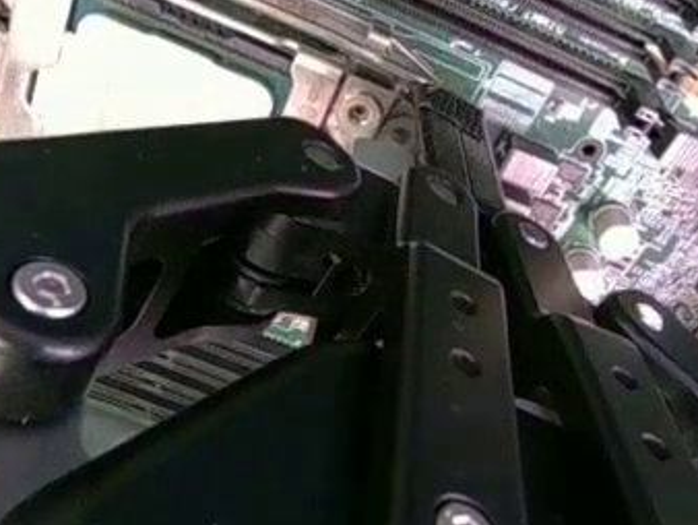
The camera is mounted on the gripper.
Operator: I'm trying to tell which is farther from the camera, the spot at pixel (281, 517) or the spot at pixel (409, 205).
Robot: The spot at pixel (409, 205)
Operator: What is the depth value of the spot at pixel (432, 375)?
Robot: 8.0 centimetres
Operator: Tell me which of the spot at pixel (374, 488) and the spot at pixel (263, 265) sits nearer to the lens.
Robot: The spot at pixel (374, 488)
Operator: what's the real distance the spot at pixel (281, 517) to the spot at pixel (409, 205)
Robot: 5.6 centimetres
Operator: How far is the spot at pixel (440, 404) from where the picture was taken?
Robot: 7.8 centimetres
